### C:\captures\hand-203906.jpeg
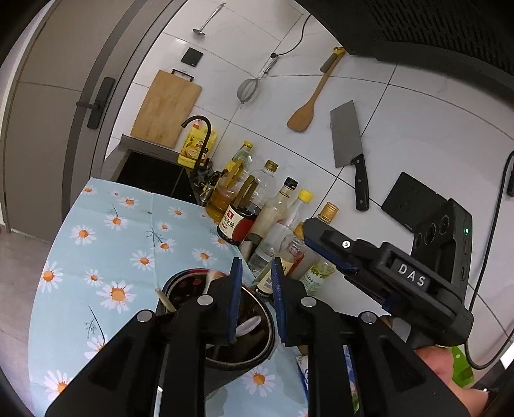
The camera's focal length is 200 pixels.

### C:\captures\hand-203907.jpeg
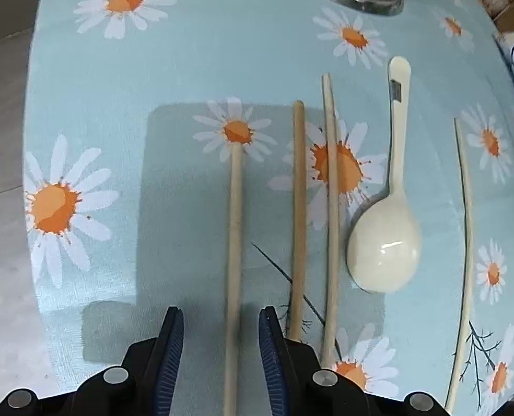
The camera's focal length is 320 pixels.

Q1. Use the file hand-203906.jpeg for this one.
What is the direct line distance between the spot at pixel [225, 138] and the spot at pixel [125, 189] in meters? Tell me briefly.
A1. Looks like 0.635 m.

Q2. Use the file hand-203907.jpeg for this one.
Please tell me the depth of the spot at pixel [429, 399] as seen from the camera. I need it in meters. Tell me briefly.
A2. Approximately 0.064 m.

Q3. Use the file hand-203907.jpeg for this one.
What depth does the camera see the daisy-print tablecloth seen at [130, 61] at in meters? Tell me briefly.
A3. Approximately 0.147 m.

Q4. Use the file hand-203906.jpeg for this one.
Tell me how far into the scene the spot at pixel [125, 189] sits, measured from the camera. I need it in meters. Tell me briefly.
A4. 0.497 m.

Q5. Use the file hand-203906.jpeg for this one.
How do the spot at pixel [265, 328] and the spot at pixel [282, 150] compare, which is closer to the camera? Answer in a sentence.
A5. The nearer one is the spot at pixel [265, 328].

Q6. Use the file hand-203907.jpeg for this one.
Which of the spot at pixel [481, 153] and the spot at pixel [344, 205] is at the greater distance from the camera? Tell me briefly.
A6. Probably the spot at pixel [481, 153].

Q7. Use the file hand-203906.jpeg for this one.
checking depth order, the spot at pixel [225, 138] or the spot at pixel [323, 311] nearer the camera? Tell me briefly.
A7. Closer: the spot at pixel [323, 311]

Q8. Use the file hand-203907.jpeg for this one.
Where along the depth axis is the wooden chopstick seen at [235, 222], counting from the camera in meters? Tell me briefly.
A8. 0.138 m.

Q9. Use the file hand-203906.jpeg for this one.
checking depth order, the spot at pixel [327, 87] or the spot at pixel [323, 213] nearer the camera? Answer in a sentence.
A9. The closer one is the spot at pixel [323, 213].

